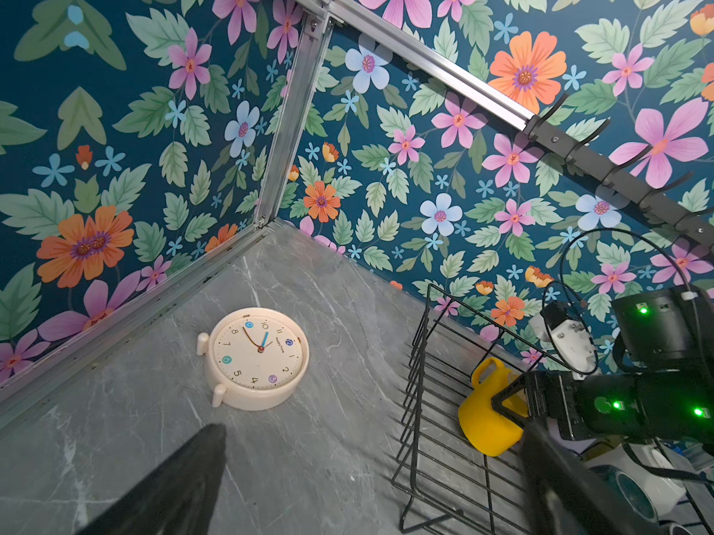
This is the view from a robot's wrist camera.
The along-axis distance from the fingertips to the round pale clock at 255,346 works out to 9.7 in.
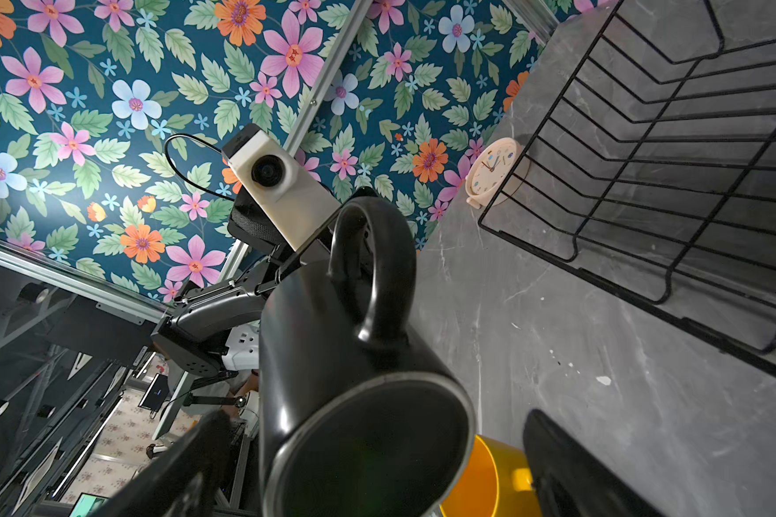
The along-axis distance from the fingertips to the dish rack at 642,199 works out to 10.9 in.
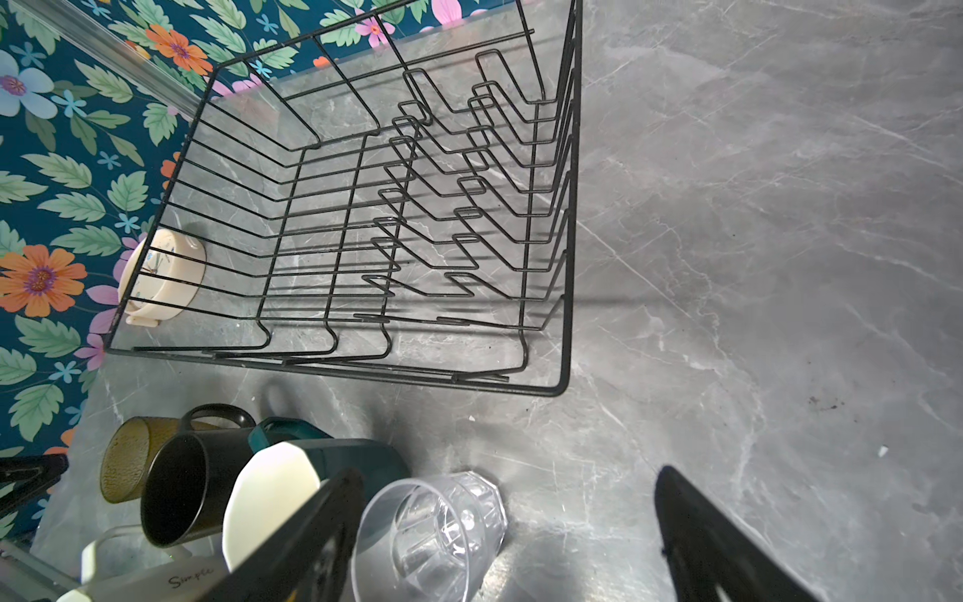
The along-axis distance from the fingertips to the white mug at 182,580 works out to 4.0 in.
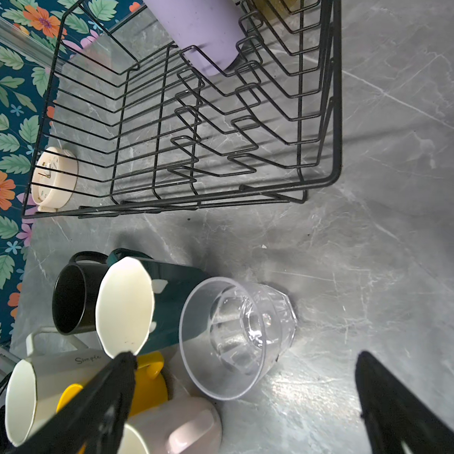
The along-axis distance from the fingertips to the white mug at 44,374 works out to 5.2 in.
